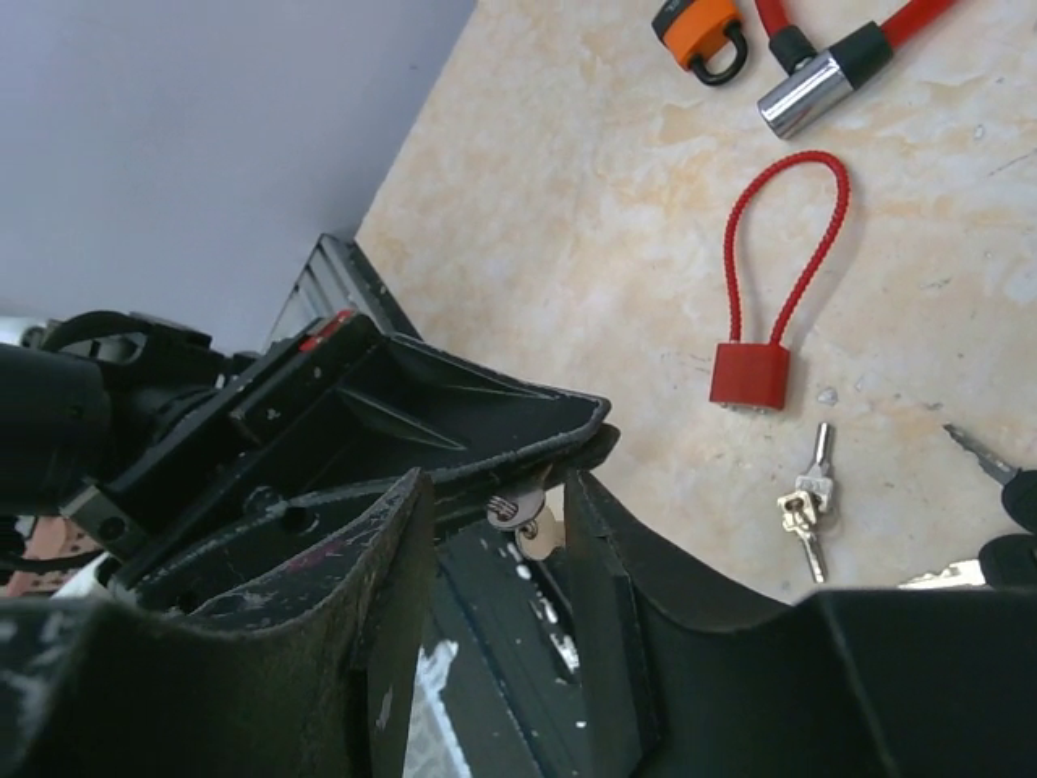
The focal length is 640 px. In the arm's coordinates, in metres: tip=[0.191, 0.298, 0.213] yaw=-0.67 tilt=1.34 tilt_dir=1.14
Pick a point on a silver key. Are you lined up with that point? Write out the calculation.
Silver key: at (815, 482)
Going straight down, the gripper lands at: (526, 485)
Error right in the image ≈ 0.004 m
Error up in the image ≈ 0.031 m
Image right, in the arm's axes = (cos(yaw), sin(yaw)) = (cos(-0.67), sin(-0.67)) = (0.784, -0.621)
Image up, in the arm's axes = (-sin(yaw), cos(yaw)) = (0.621, 0.784)
Move = error right · image right + error up · image up = 0.004 · (0.784, -0.621) + 0.031 · (0.621, 0.784) = (0.022, 0.022) m
New position = tip + move = (0.191, 0.298) + (0.022, 0.022) = (0.213, 0.320) m
Distance to move = √(0.022² + 0.022²) = 0.031 m
Lined up (within 0.02 m)? 0.031 ≥ 0.02, so no
